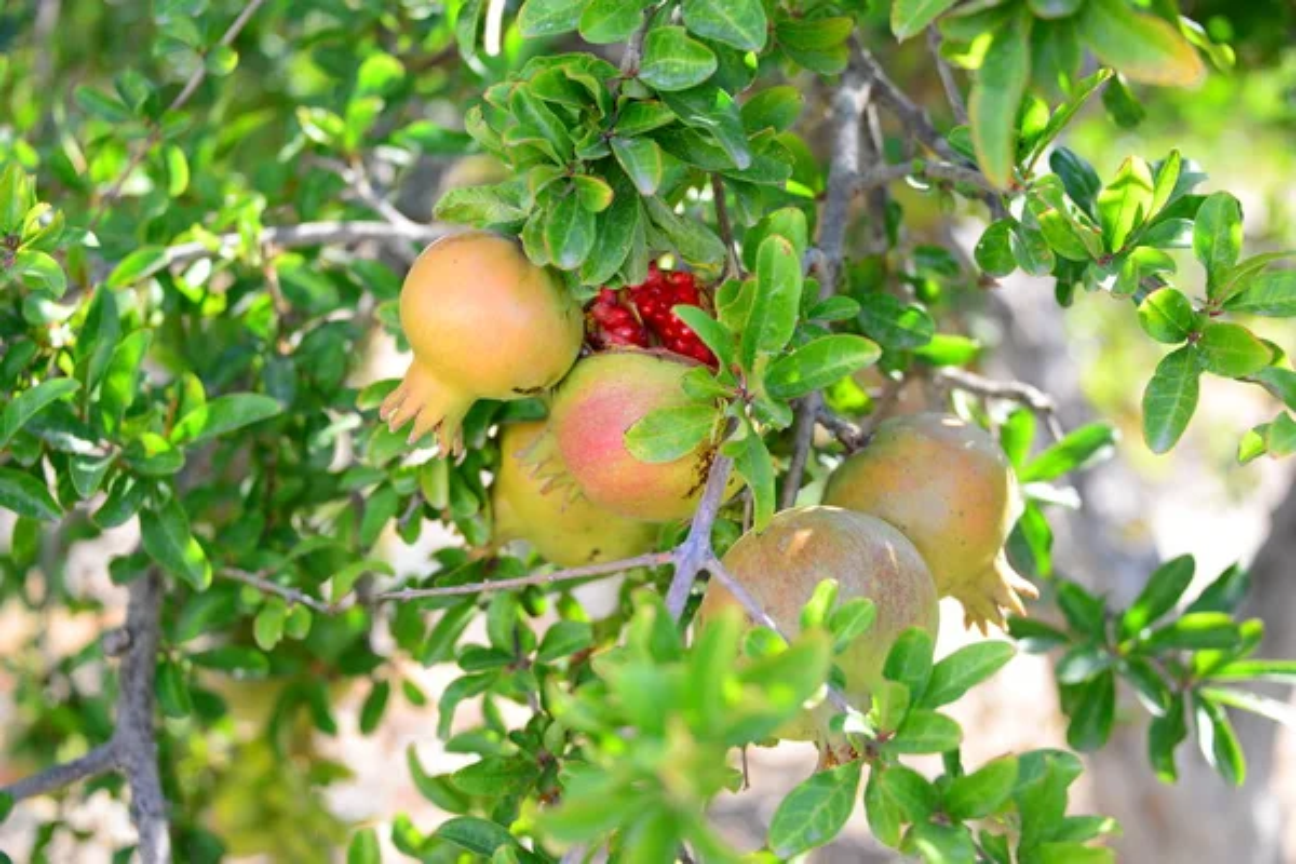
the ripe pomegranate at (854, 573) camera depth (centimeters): 75.7
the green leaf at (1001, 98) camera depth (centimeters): 64.0
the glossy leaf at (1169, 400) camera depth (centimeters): 78.6
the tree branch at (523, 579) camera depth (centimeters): 74.6
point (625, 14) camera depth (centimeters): 76.4
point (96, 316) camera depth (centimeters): 93.2
